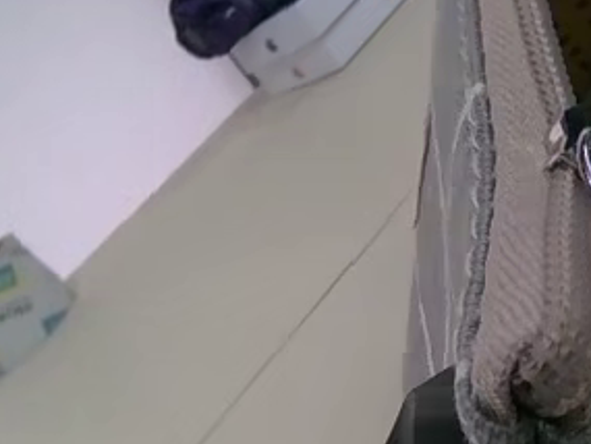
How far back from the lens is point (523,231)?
~7.0 centimetres.
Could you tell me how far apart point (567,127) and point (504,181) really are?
~0.8 centimetres.
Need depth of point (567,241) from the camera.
~6.7 centimetres.
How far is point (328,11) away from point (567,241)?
~53.7 centimetres.
